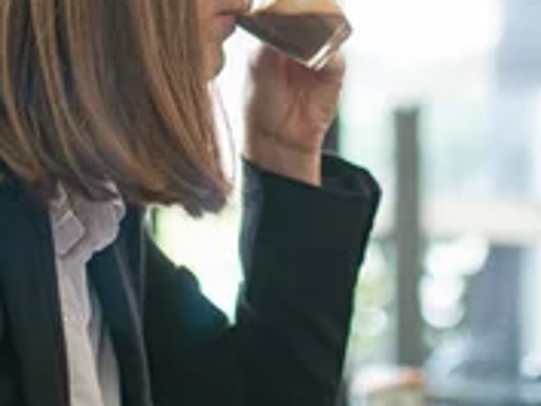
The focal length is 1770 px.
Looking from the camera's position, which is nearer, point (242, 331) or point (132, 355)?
point (132, 355)

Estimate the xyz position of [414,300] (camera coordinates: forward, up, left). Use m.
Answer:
(4.41, -0.24, -0.36)

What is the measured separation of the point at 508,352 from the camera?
17.9 ft

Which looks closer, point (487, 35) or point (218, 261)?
point (218, 261)

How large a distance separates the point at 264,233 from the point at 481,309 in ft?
12.6

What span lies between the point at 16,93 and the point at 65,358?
0.18m

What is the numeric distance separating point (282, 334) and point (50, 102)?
46 centimetres

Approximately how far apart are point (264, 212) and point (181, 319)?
120 millimetres

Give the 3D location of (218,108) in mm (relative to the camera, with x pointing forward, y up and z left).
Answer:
(1406, 75, 41)

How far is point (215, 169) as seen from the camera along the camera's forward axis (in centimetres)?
127

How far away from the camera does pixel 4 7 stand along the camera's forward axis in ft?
3.90

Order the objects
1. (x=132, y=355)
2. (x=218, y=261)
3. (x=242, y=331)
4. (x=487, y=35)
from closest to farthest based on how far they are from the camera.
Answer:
(x=132, y=355) < (x=242, y=331) < (x=218, y=261) < (x=487, y=35)

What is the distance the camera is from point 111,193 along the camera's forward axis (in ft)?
4.05

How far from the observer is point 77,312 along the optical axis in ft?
4.21

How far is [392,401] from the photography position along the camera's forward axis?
3504mm

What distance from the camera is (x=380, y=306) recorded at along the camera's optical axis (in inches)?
182

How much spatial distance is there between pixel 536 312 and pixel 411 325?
52.0 inches

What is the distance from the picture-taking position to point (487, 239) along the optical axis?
5.46 meters

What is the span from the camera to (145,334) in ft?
5.12

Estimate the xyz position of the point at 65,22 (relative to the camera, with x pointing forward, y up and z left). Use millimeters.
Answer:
(1200, 123, 140)

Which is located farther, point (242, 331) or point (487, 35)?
point (487, 35)

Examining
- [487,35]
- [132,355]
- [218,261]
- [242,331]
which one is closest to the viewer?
[132,355]

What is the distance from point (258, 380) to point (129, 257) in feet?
0.67
